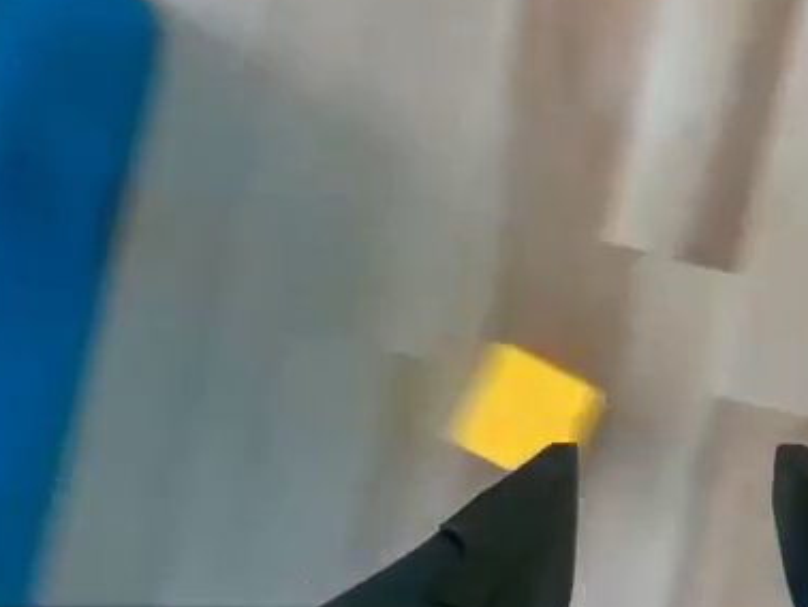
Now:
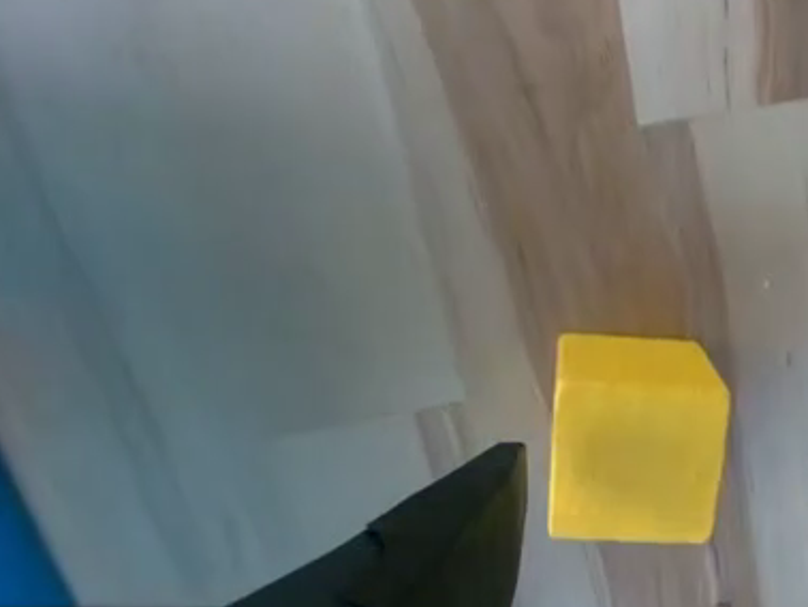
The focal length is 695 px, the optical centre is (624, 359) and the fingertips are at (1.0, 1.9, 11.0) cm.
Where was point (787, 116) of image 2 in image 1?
[691, 271]
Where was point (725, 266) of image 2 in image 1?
[625, 347]
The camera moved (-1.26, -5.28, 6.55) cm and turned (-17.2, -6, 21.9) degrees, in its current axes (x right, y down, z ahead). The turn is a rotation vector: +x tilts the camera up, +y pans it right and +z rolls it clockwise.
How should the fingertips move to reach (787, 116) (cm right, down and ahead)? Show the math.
In image 1: (691, 271)
Lens distortion: small
Corrected for the turn = (691, 271) rotated by (17.2, 6, -21.9) degrees = (689, 9)
Disparity in y = 9 - 116 = -107 px
Pixels from centre = 9 - 359 = -350 px
Depth = (focal length * move down - pixels from centre * move ahead) / disparity = (695 * (-5.28) - (-350) * 6.55) / (-107) = (-3669.6 - (-2292.5)) / (-107) = -1377.1 / (-107) = 12.9 cm
Right of the camera = (x - centre x) * depth / focal length = (787 - 624) * 12.9 / 695 = 3.0 cm
Down from the camera = (y - centre y) * depth / focal length = (116 - 359) * 12.9 / 695 = -4.5 cm
Offset = (right, down, depth) - fingertips = (3.0, -4.5, 12.9) - (1.0, 1.9, 11.0) = (2.0, -6.4, 1.9) cm
Would the fingertips close on that exact spot? no
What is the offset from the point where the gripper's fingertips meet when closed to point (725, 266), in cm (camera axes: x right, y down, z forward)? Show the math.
In image 1: (625, 347)
Lens distortion: small
Corrected for the turn = (625, 347) rotated by (17.2, 6, -21.9) degrees = (653, 121)
Disparity in y = 121 - 266 = -145 px
Pixels from centre = 121 - 359 = -238 px
Depth = (focal length * move down - pixels from centre * move ahead) / disparity = (695 * (-5.28) - (-238) * 6.55) / (-145) = (-3669.6 - (-1558.9)) / (-145) = -2110.7 / (-145) = 14.6 cm
Right of the camera = (x - centre x) * depth / focal length = (725 - 624) * 14.6 / 695 = 2.1 cm
Down from the camera = (y - centre y) * depth / focal length = (266 - 359) * 14.6 / 695 = -2.0 cm
Offset = (right, down, depth) - fingertips = (2.1, -2.0, 14.6) - (1.0, 1.9, 11.0) = (1.1, -3.9, 3.6) cm
Would the fingertips close on that exact spot? no
